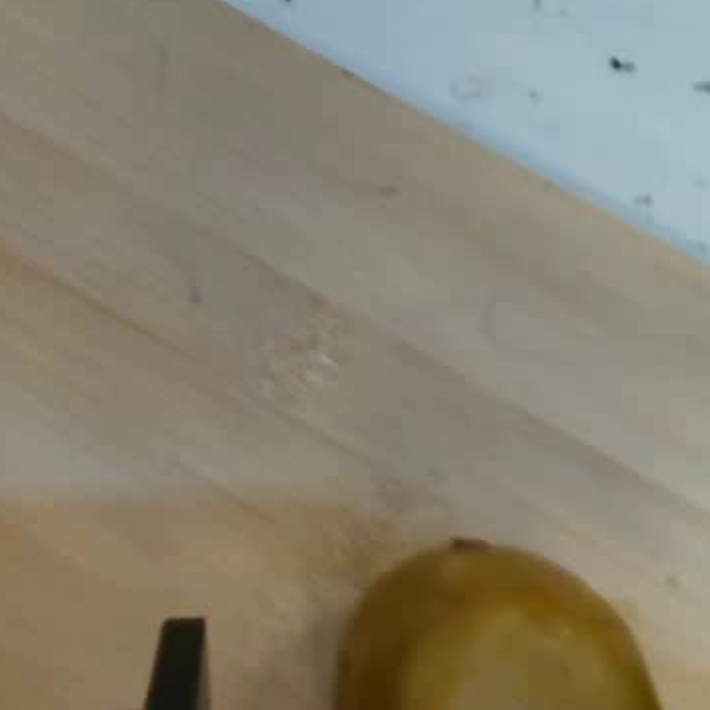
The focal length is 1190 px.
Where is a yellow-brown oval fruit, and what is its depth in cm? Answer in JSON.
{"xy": [511, 703], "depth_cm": 17.8}
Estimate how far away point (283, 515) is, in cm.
23.8
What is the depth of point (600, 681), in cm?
18.1
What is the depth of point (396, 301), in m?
0.247
